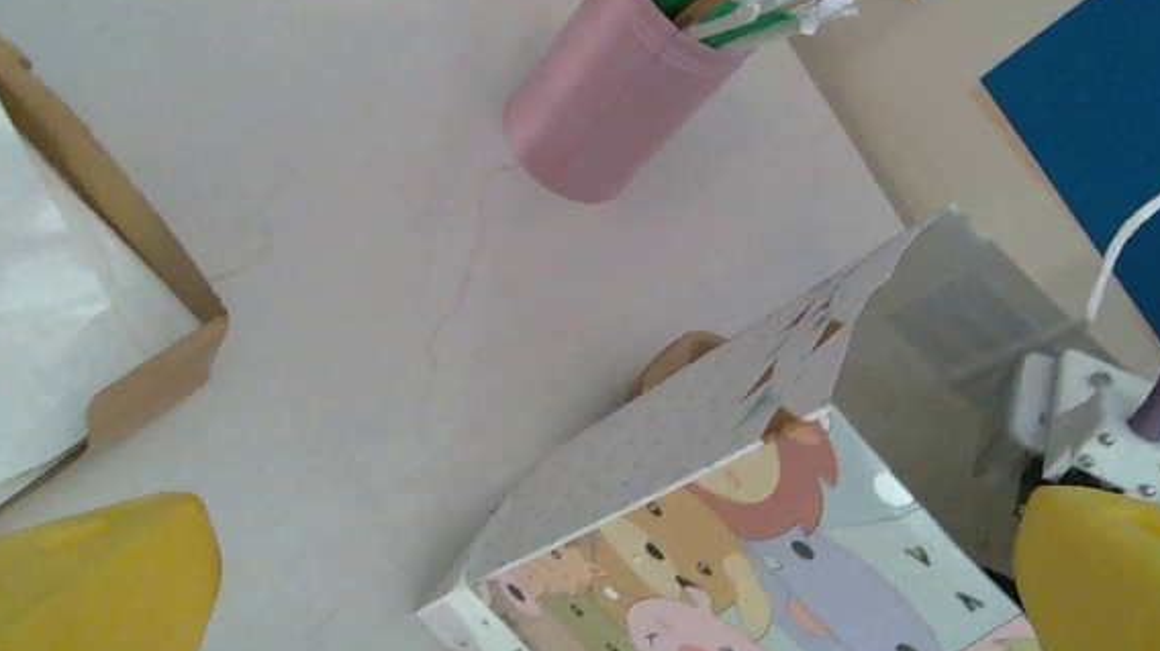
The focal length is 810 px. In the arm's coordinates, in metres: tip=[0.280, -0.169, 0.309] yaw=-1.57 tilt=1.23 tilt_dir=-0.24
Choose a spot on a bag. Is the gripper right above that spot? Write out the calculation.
Bag: pixel (766, 560)
Where the gripper would land: below the image
Offset right in the image: about 0.104 m
Offset up in the image: about 0.038 m
Image right, in the arm's axes = (cos(yaw), sin(yaw)) = (cos(-1.57), sin(-1.57)) = (0.001, -1.000)
Image up, in the arm's axes = (-sin(yaw), cos(yaw)) = (1.000, 0.001)
Move = offset right * image right + offset up * image up = 0.104 * (0.001, -1.000) + 0.038 * (1.000, 0.001) = (0.038, -0.104) m
Goal = tip + move = (0.280, -0.169) + (0.038, -0.104) = (0.318, -0.273) m
Distance to move = sqrt(0.038^2 + (-0.104)^2) = 0.111 m
Lined up (within 0.02 m)? 0.111 >= 0.02, so no
